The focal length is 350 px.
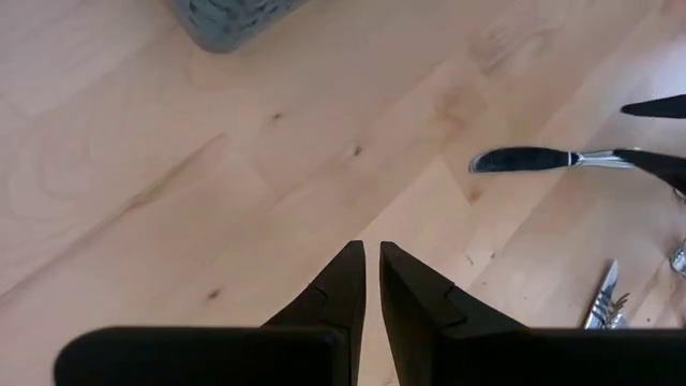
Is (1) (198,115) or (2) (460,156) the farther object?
(2) (460,156)

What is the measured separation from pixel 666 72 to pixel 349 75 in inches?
13.81

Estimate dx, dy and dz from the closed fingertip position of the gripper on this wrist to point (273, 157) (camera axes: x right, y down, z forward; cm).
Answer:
(-4.8, -4.0, 7.2)

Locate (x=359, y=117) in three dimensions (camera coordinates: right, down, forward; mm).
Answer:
(8, -46, 200)

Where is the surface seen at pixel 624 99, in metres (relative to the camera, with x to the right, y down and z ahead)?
(0.255, -0.089, 0.314)

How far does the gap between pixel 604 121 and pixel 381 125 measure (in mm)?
230

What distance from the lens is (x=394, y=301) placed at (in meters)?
0.086

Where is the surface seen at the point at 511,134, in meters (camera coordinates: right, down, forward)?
(0.123, -0.046, 0.255)

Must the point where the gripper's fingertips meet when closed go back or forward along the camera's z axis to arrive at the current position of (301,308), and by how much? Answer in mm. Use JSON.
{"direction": "back", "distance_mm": 46}

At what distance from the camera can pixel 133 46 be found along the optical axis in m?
0.150

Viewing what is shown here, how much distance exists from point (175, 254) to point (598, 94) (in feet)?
1.140

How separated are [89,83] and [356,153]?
0.130 meters

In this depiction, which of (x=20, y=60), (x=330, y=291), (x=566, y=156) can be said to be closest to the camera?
(x=330, y=291)

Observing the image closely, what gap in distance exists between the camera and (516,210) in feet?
0.868

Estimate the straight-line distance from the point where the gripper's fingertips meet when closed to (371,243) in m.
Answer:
0.102

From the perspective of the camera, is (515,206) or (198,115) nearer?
(198,115)

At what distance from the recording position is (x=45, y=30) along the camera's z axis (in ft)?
0.449

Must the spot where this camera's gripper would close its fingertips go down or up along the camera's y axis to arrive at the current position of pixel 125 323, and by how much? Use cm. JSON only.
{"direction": "down", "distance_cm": 3.8}

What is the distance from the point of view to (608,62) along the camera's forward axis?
0.299 meters

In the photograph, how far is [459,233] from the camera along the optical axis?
241mm

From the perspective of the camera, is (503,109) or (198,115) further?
(503,109)

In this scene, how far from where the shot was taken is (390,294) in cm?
8.9

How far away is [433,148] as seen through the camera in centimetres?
22.6

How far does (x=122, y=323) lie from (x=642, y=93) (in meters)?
0.447

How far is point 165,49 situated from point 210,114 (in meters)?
0.033

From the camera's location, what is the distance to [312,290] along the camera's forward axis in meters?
0.071

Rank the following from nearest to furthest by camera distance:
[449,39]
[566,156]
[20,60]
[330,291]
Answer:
[330,291] → [20,60] → [449,39] → [566,156]
